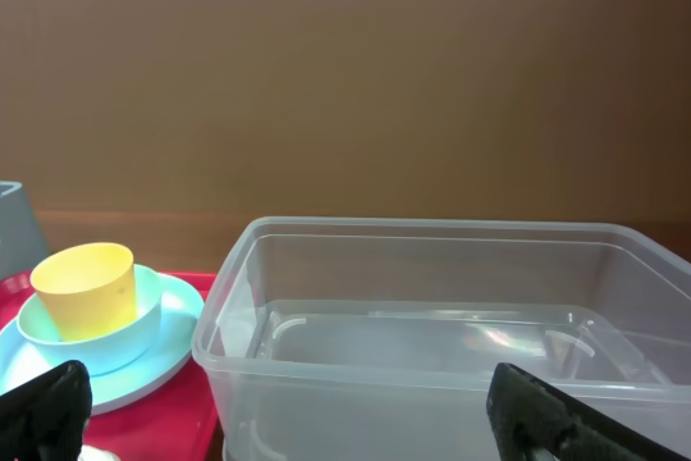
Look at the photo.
Give the along-axis distance from the fingertip plane to the red tray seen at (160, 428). Tell me briefly. Answer: Estimated 14.0 cm.
Could you estimate how far the pale blue bowl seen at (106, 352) is from the fingertips of the gripper? Tell me briefly. Answer: Around 26.9 cm, I'd say.
In the tool frame, what's the up-or-down component of the offset to the red tray from the tool axis? Tell me briefly. Answer: I'd say 18.5 cm down.
What lateral correction lines the TCP up with the red tray? Tell me briefly. Answer: It comes to 9.4 cm left.
